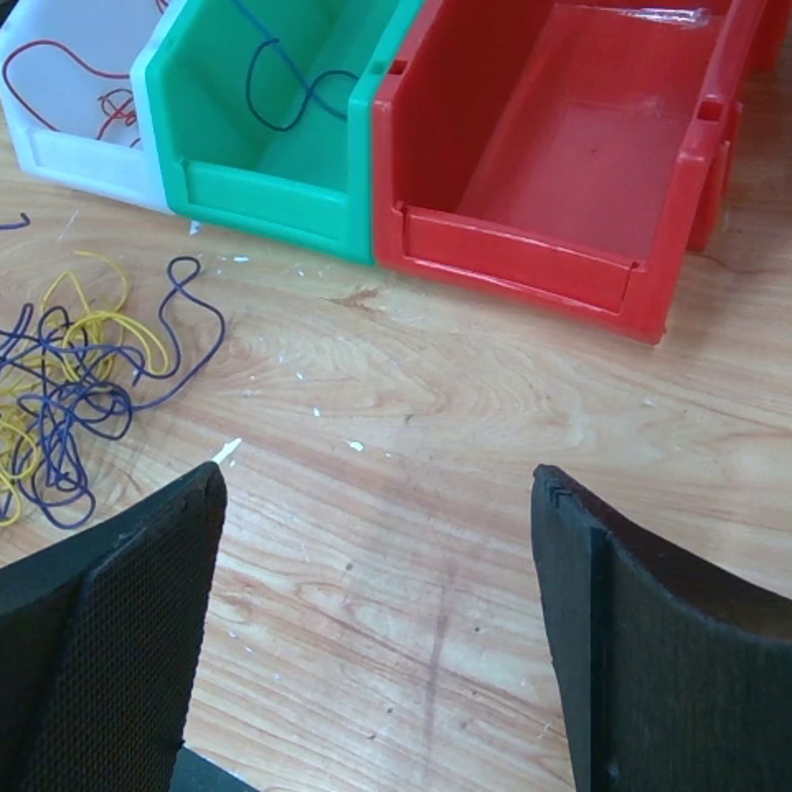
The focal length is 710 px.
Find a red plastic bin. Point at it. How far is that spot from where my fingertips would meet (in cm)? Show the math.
Where the fingertips would meet: pixel (379, 485), depth ≈ 14.9 cm
Red plastic bin: pixel (556, 114), depth ≈ 32.6 cm
Forward = object depth - fingertip depth = 32.6 - 14.9 = 17.7 cm
Right of the fingertips ≈ 7.5 cm
Down from the fingertips ≈ -14.7 cm
Distance = sqrt(forward^2 + right^2 + down^2) = sqrt(17.7^2 + 7.5^2 + (-14.7)^2) = 24.2 cm
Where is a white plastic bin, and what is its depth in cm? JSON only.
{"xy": [106, 165], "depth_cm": 36.3}
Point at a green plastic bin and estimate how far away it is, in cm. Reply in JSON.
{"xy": [271, 182], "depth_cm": 31.0}
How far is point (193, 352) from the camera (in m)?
0.352
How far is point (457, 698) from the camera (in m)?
0.255
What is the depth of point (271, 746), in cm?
27.1
